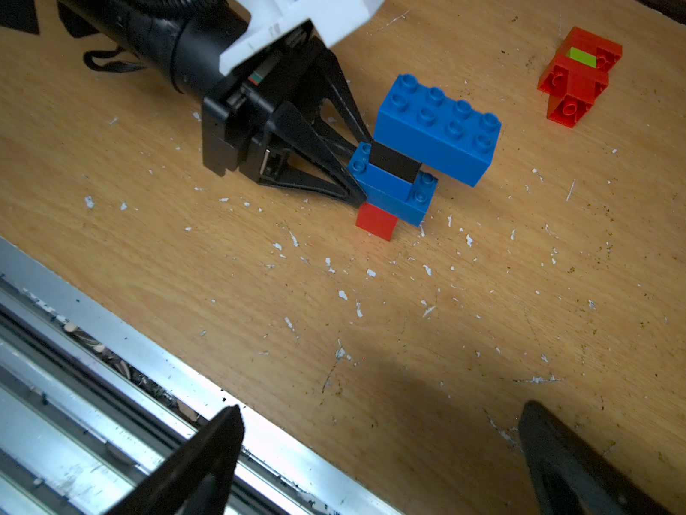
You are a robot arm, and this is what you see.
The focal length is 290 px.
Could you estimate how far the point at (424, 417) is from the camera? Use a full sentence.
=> Measured from the camera, the point at (424, 417) is 20.8 cm away.
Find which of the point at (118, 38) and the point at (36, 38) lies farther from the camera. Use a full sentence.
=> Out of the point at (118, 38) and the point at (36, 38), the one further from the camera is the point at (36, 38).
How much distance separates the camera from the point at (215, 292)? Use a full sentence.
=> Measured from the camera, the point at (215, 292) is 23.4 cm away.
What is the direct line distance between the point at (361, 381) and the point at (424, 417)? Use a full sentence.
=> The real-world distance between the point at (361, 381) and the point at (424, 417) is approximately 5.2 cm.
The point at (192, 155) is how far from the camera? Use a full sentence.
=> The camera sees the point at (192, 155) at a depth of 27.3 cm.
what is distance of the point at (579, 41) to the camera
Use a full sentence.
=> The point at (579, 41) has a depth from the camera of 30.4 cm.
